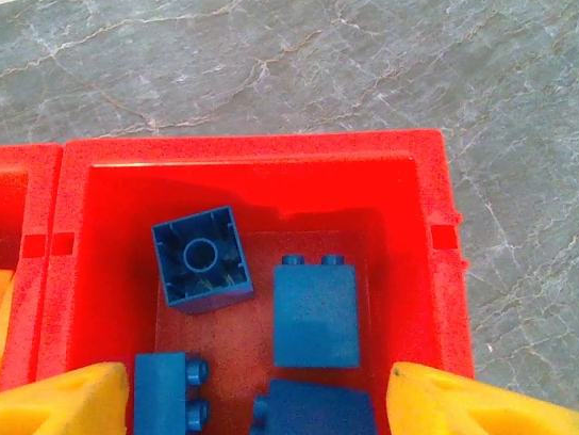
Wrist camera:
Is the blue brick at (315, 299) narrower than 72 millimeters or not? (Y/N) Y
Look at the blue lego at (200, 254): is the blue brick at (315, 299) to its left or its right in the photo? right
